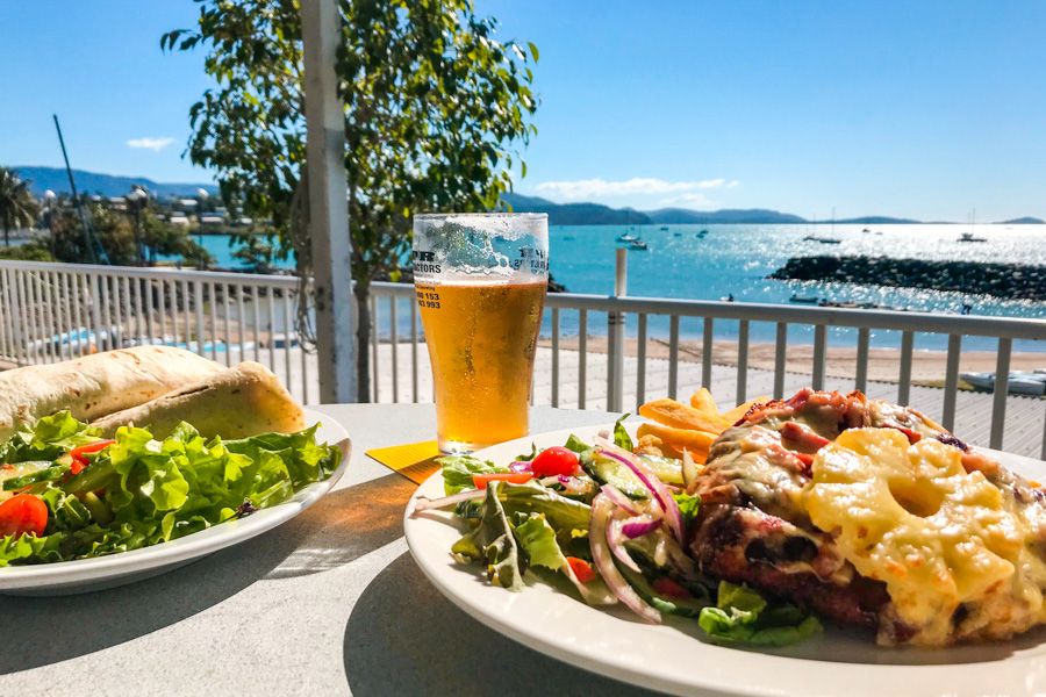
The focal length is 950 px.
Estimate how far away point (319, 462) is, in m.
0.498
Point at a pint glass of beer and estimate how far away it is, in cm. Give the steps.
Location: (481, 320)
Edge pixels: (479, 447), (481, 215)
Span in pixels = sqrt((481 - 479)^2 + (447 - 215)^2) = 232 px
Real span ≈ 14.1 cm
Depth = focal length * real span / span in pixels = 950 * 14.1 / 232 = 57.7 cm
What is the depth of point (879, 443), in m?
0.361
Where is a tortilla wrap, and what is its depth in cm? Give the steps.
Location: (217, 406)
Edge pixels: (92, 424), (292, 399)
Span in pixels = sqrt((292 - 92)^2 + (424 - 399)^2) = 202 px
Real span ≈ 11.5 cm
Depth = focal length * real span / span in pixels = 950 * 11.5 / 202 = 54.1 cm
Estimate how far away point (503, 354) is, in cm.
58.7
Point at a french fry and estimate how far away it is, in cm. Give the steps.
Location: (682, 416)
Edge pixels: (639, 407), (728, 425)
Span in pixels = sqrt((728 - 639)^2 + (425 - 407)^2) = 91 px
Real span ≈ 5.1 cm
Depth = focal length * real span / span in pixels = 950 * 5.1 / 91 = 53.2 cm
